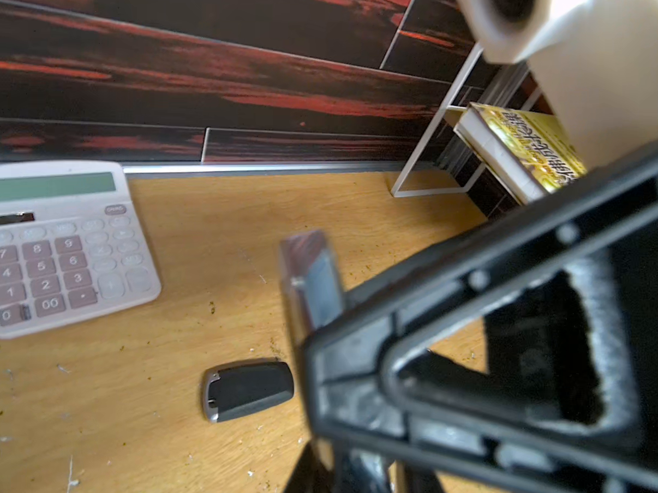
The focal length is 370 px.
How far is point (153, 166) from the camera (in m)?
0.44
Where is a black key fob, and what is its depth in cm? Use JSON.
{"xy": [253, 385], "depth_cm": 31.6}
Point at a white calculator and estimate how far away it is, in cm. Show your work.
Location: (60, 251)
Opposite edges: (38, 161), (77, 321)
Apparent size = sqrt((77 - 38)^2 + (321 - 161)^2) = 165 px
Actual size ≈ 15.0 cm
Distance = focal length * actual size / apparent size = 370 * 15.0 / 165 = 33.6 cm
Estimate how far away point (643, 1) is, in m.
0.07
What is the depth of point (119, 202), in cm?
36.3
